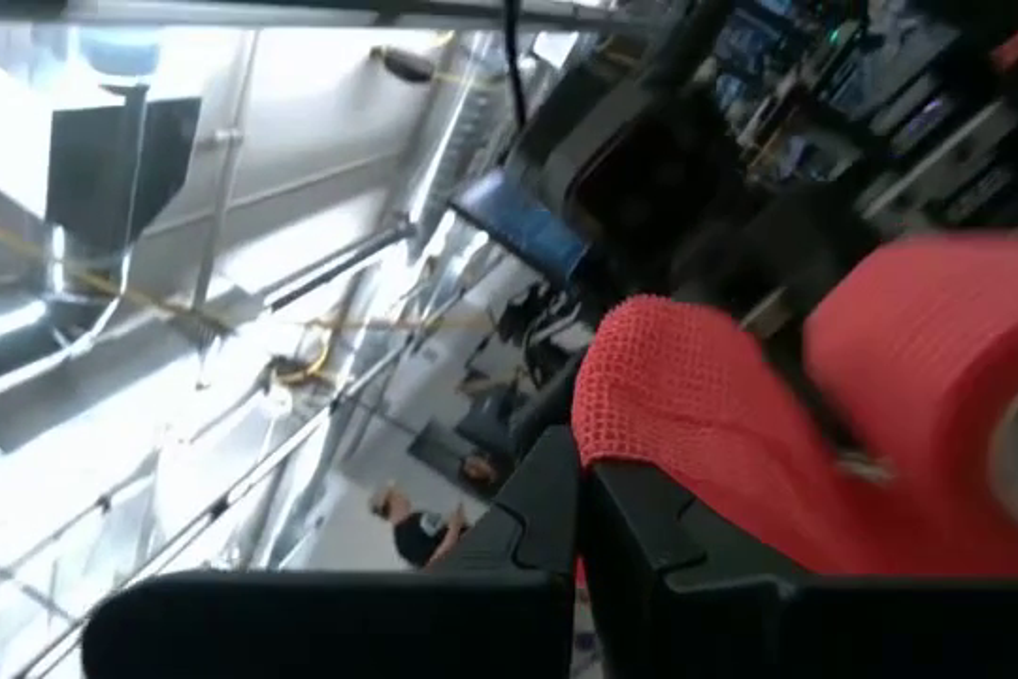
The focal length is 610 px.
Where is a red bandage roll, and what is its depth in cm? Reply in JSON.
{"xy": [966, 331], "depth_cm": 8.7}
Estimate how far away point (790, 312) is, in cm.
18.6
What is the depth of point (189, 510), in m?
3.606
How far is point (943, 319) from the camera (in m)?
0.092
